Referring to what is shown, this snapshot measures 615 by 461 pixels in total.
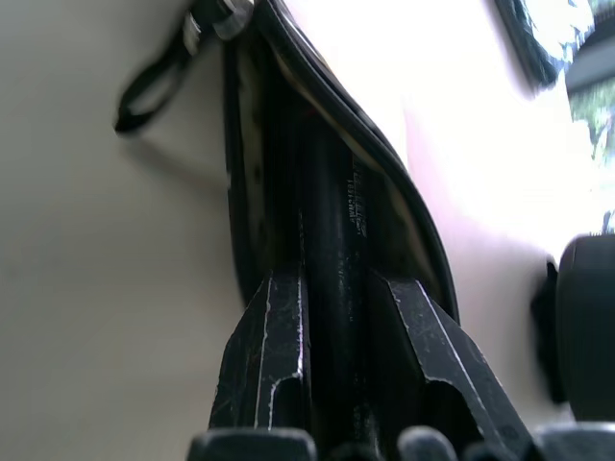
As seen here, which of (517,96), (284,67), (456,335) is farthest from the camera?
(517,96)

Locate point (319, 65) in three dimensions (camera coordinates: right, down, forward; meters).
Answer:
(0.004, -0.038, 0.087)

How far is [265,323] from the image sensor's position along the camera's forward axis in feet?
0.214

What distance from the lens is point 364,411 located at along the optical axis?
76mm

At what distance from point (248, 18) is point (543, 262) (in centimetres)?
40.3

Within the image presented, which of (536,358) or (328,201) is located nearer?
(328,201)

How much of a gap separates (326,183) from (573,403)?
0.331 meters

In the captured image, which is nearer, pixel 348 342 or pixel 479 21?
pixel 348 342

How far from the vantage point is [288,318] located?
6.6 centimetres

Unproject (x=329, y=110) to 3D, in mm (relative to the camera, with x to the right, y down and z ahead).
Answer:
(6, -28, 89)

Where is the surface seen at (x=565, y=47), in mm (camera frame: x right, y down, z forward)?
(340, -237, 485)

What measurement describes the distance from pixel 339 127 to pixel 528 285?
344 millimetres

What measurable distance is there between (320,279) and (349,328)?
1.3 centimetres

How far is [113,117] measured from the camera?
13.4 centimetres

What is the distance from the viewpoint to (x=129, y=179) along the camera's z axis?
0.134 meters

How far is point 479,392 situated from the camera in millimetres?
57

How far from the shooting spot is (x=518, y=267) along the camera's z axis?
13.78 inches

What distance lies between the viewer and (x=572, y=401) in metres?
0.299

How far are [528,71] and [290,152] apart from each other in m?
0.509

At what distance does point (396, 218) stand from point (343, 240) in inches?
0.61

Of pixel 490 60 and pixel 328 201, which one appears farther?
pixel 490 60

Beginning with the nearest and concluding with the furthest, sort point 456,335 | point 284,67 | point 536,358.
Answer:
1. point 456,335
2. point 284,67
3. point 536,358

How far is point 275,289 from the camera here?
77 millimetres
